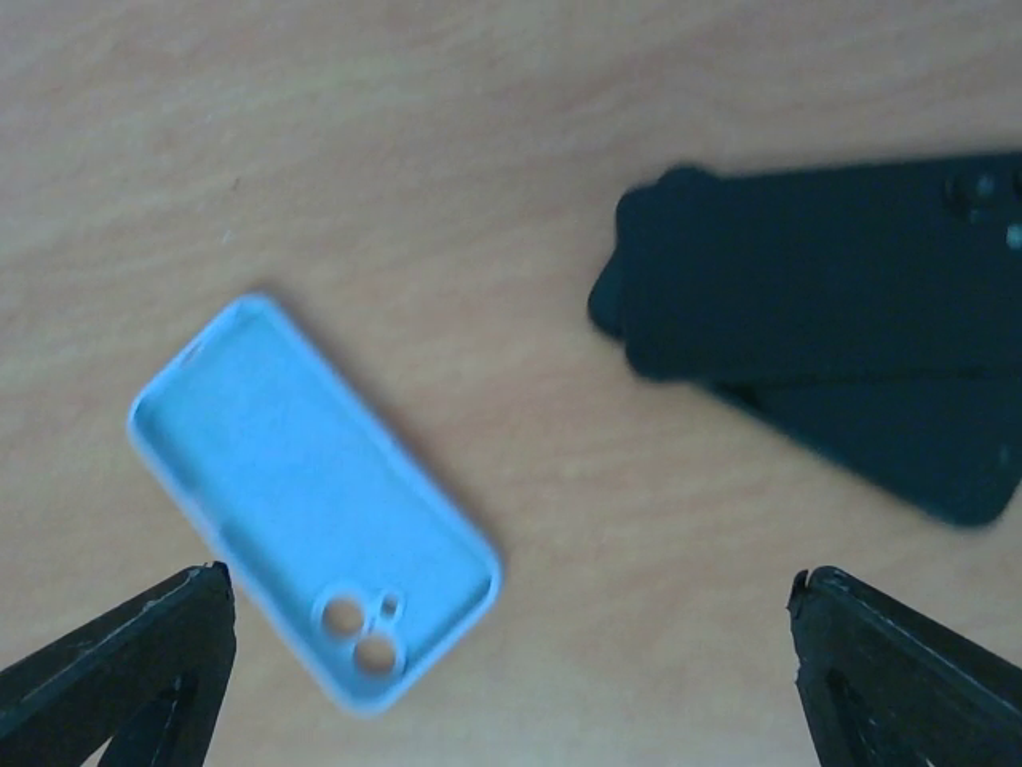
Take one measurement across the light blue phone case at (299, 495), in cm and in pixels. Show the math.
Actual size: about 15.5 cm
Opposite edges: (176, 358), (441, 654)
Apparent size = sqrt((441 - 176)^2 + (654 - 358)^2) = 397 px
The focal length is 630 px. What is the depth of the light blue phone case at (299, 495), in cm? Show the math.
Depth = focal length * actual size / apparent size = 630 * 15.5 / 397 = 24.6 cm
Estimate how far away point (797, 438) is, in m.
0.211
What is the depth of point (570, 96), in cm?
24.4
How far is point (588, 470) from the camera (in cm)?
22.5
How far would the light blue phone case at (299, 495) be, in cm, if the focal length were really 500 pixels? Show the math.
Depth = focal length * actual size / apparent size = 500 * 15.5 / 397 = 19.5 cm
